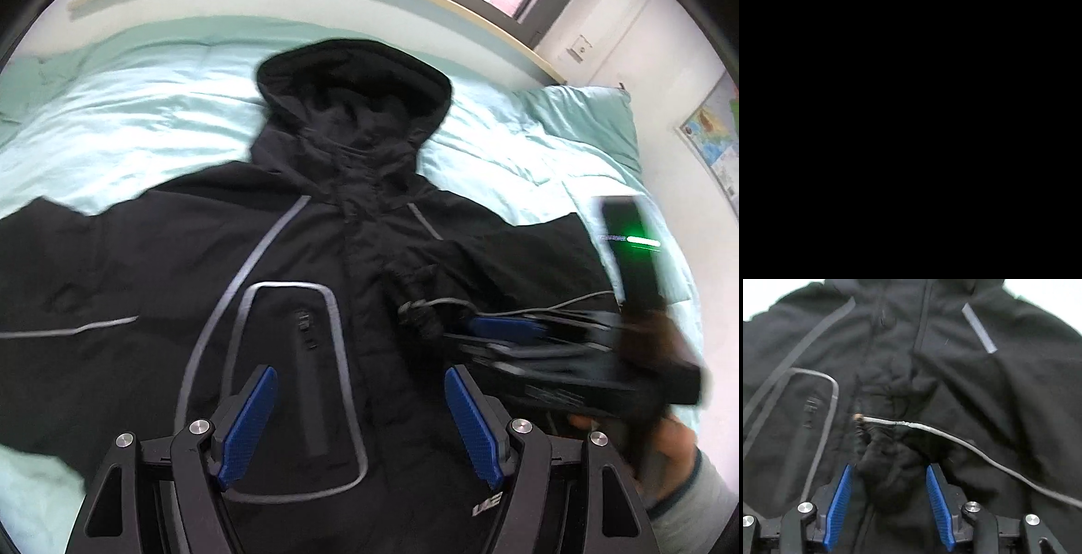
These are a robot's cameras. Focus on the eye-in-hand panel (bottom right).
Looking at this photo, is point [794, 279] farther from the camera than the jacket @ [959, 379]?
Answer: Yes
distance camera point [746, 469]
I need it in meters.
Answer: It's about 0.174 m away.
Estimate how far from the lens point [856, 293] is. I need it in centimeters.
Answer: Maybe 22.5 cm.
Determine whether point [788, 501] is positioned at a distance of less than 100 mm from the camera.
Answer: No
